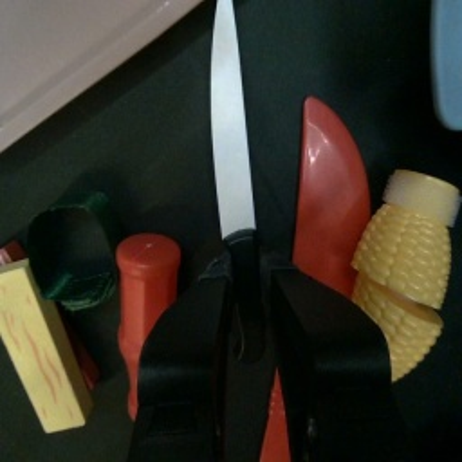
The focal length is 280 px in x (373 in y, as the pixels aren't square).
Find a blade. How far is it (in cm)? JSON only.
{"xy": [233, 177], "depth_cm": 13.0}
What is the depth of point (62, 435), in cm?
17.0
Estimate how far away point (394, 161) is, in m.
0.131
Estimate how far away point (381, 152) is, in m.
0.130
